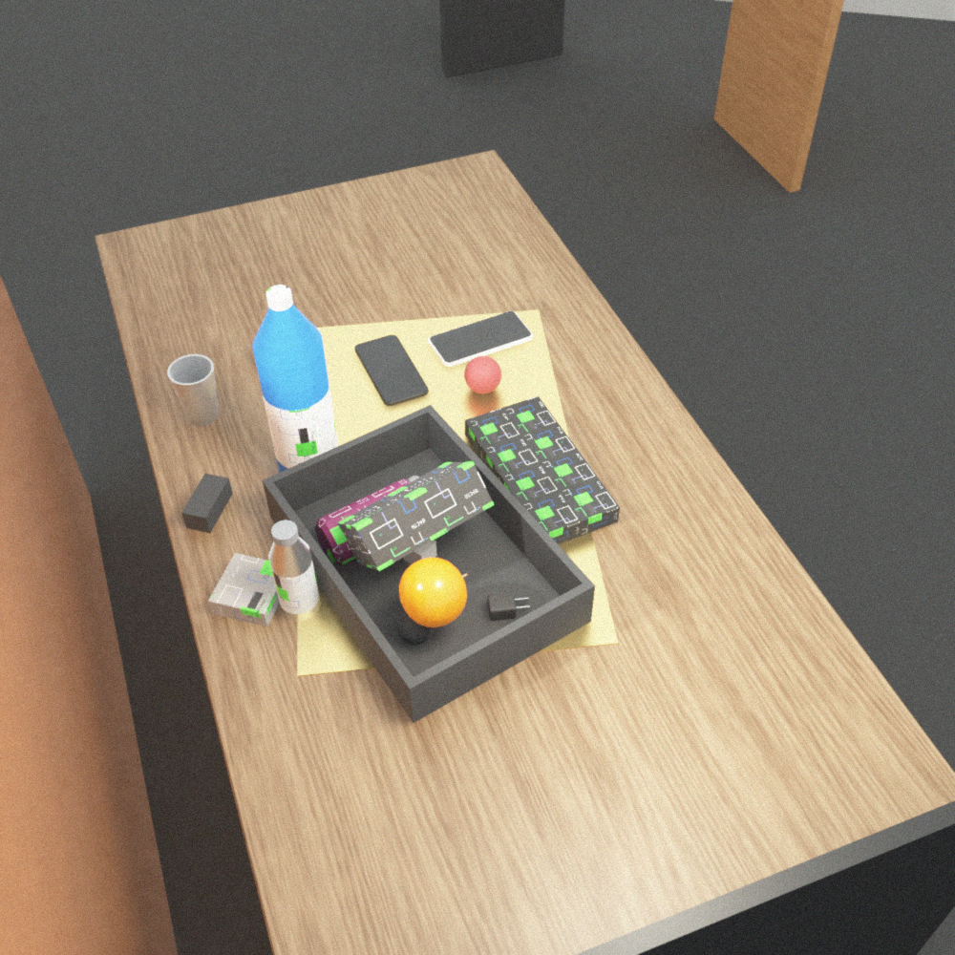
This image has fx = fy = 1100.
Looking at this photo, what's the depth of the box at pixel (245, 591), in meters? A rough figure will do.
about 1.4 meters
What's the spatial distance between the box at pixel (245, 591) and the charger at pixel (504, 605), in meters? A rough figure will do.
about 0.3 meters
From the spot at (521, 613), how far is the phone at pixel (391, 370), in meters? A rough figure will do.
about 0.5 meters
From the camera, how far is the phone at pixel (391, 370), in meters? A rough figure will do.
about 1.7 meters
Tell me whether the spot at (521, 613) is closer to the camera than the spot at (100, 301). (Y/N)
Y
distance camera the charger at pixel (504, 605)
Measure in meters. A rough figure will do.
about 1.4 meters
